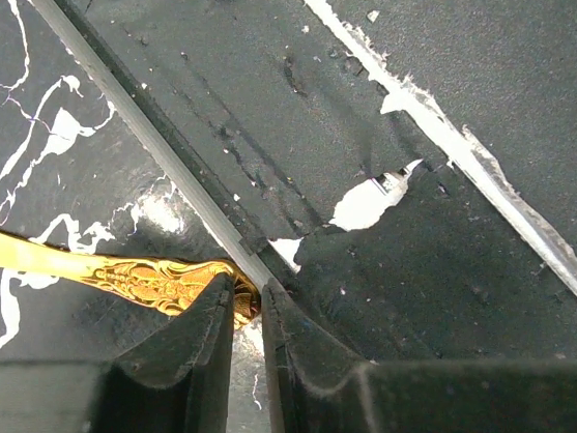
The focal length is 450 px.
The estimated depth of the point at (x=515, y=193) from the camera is 12cm.
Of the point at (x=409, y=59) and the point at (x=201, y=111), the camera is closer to the point at (x=409, y=59).
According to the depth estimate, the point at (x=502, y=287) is 13cm from the camera.
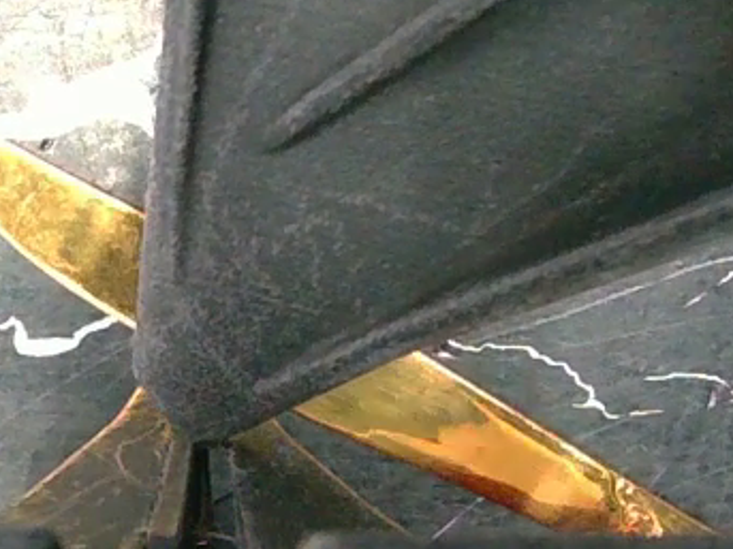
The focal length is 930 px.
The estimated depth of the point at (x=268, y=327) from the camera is 9cm.
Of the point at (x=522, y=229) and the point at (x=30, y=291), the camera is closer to the point at (x=522, y=229).
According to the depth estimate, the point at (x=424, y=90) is 8cm from the camera.
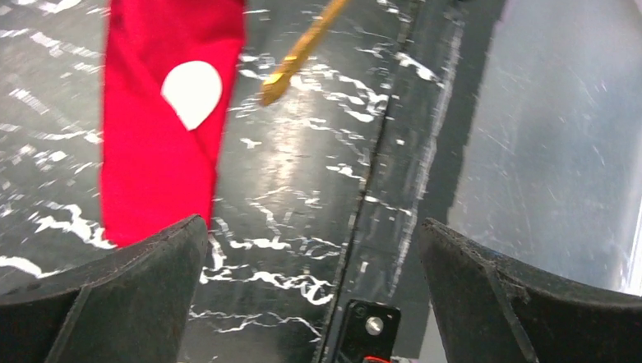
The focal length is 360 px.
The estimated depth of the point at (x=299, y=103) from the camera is 37cm.
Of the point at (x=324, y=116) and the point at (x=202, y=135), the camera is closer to the point at (x=202, y=135).
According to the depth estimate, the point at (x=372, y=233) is 40cm from the camera.
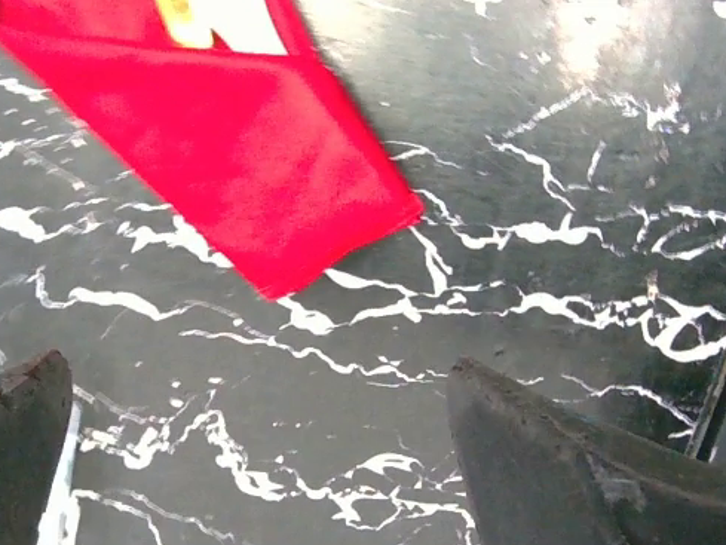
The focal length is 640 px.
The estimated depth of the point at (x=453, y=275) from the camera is 31cm.
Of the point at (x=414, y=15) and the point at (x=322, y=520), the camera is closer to the point at (x=414, y=15).
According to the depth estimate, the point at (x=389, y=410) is 33cm from the camera.
